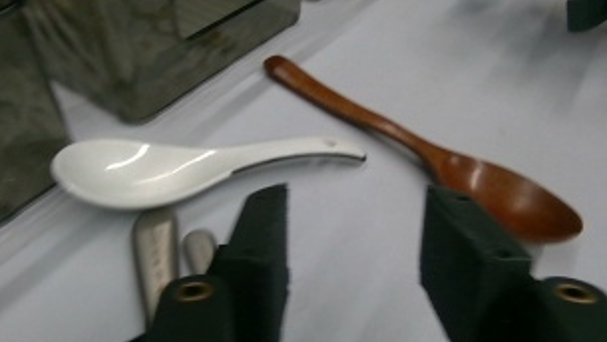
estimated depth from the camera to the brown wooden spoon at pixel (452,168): 206 mm
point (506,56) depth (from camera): 303 mm
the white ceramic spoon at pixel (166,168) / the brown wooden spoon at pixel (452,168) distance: 132 mm
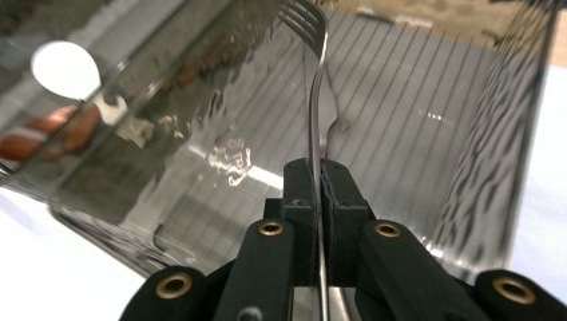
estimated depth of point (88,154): 146 mm
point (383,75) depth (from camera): 219 mm
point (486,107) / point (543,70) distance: 56 mm
